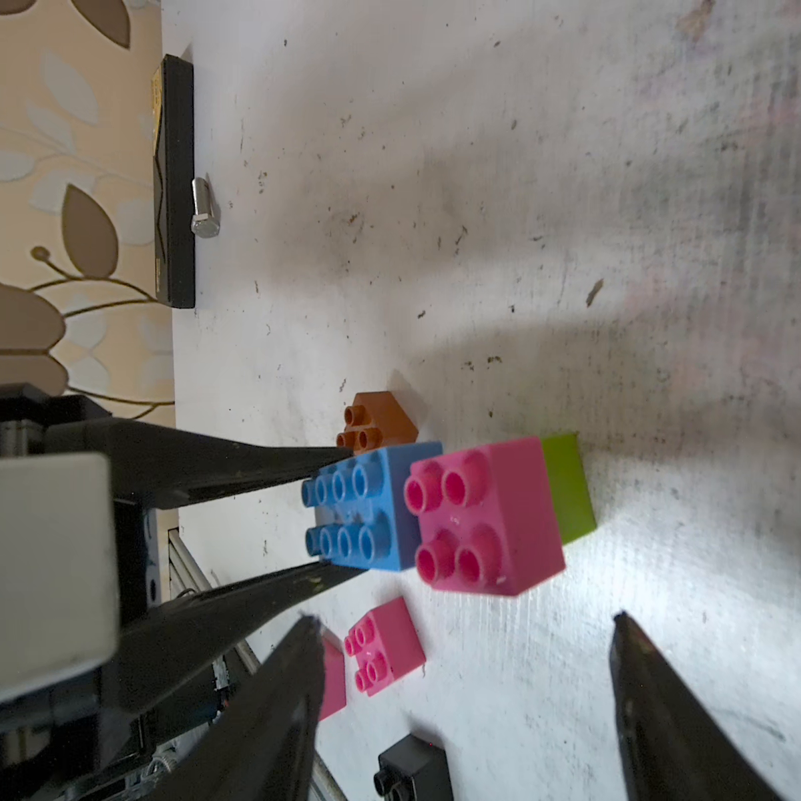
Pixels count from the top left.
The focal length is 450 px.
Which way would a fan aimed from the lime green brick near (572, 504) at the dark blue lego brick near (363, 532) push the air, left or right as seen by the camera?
left
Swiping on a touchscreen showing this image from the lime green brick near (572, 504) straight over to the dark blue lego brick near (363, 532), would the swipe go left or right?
left
